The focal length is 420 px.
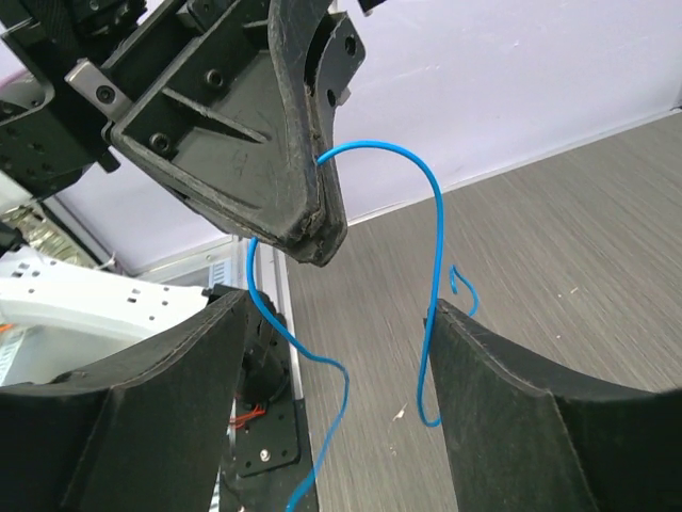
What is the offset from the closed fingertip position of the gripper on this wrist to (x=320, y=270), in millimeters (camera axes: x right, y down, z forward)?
(-30, 4, 462)

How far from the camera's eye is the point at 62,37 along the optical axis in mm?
187

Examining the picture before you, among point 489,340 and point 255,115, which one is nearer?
point 489,340

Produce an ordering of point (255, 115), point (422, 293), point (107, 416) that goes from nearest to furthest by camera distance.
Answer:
point (107, 416), point (255, 115), point (422, 293)

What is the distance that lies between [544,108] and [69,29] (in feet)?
2.189

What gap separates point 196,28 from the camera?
146 millimetres

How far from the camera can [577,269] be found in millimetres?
492

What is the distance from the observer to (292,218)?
9.9cm

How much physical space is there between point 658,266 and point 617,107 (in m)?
0.352

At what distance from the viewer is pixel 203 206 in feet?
0.481

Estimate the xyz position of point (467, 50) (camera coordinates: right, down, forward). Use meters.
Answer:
(0.176, -0.289, 0.585)

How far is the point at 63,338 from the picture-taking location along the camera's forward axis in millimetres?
661

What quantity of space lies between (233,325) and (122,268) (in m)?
0.672

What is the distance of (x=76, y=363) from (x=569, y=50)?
864 millimetres

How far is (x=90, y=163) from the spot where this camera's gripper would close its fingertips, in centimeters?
17.2

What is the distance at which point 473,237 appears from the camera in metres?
0.572

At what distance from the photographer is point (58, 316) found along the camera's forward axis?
37.6 centimetres

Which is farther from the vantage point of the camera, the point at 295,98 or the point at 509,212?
the point at 509,212

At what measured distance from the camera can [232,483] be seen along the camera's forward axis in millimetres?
423

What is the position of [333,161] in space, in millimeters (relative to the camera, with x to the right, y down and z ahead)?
(-3, -27, 120)

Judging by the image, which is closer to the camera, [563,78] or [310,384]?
[310,384]

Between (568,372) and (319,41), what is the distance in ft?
0.452

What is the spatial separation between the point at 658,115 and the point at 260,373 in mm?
750

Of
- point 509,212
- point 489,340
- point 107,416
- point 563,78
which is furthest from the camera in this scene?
point 563,78

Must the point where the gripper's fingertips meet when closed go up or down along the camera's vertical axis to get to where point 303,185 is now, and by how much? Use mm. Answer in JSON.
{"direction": "up", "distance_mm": 35}

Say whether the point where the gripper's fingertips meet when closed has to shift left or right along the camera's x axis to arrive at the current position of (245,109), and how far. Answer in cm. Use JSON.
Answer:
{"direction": "left", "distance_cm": 2.8}

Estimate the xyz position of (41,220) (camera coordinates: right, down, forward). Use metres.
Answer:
(-0.451, -0.053, 0.617)
